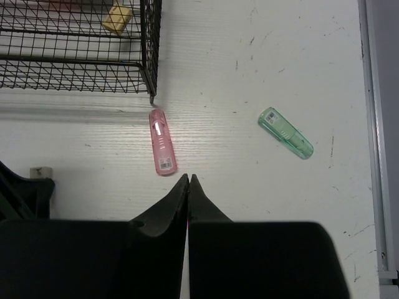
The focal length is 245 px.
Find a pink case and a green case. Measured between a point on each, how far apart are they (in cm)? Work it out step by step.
Pink case: pixel (162, 142), depth ≈ 30.8 cm
Green case: pixel (285, 132), depth ≈ 31.9 cm
Gap across the image ≈ 16.0 cm
Depth gap = 31.9 − 30.8 = 1.1 cm
Distance = √(gap across the image² + depth gap²) = √(16.0² + 1.1²) = 16.0 cm
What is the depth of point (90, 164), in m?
0.312
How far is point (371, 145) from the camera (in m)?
0.345
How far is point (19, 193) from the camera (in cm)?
23.9
